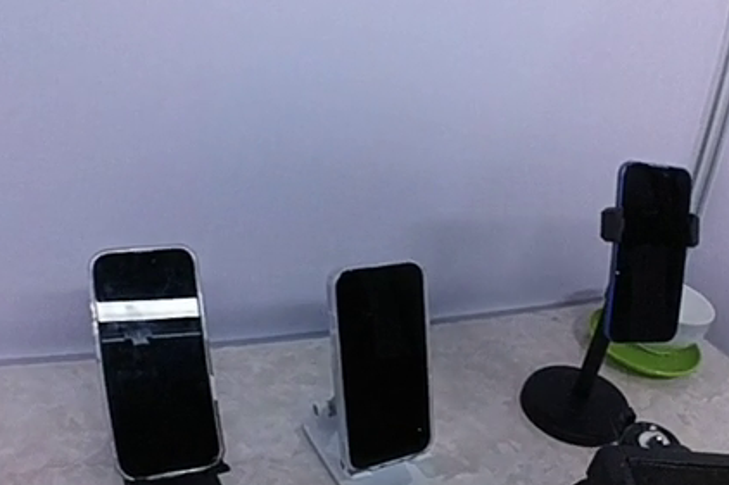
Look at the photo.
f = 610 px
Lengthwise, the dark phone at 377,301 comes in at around 14.4 centimetres.
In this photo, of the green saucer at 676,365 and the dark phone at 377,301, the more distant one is the green saucer.
